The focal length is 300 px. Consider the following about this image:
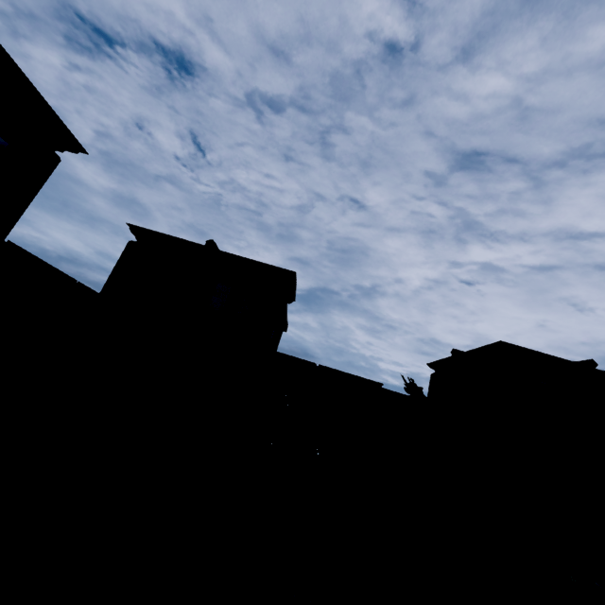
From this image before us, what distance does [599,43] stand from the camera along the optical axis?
7112 centimetres

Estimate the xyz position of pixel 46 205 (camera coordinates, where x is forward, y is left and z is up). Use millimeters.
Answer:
(78500, 66357, 25145)

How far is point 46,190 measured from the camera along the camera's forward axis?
7819 cm

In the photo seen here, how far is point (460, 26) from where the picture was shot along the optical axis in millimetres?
77812

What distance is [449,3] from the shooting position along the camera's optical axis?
76.7 m

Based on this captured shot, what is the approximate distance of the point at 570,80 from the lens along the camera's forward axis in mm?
74875

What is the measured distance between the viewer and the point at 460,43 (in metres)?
79.1

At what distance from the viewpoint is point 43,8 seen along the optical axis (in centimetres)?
7088

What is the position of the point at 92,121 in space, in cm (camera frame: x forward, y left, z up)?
(7962, 5536, 4765)

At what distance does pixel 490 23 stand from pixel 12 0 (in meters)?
113

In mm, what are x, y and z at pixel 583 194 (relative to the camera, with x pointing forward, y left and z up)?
(77562, -72109, 27753)

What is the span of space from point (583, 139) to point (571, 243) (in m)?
25.8

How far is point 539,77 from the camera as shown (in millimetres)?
76688

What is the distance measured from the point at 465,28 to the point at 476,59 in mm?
7691

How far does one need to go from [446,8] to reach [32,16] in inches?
3952

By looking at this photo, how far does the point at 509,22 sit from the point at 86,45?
4145 inches

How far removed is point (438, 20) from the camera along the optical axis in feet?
257

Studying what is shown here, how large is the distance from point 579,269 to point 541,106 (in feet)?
142
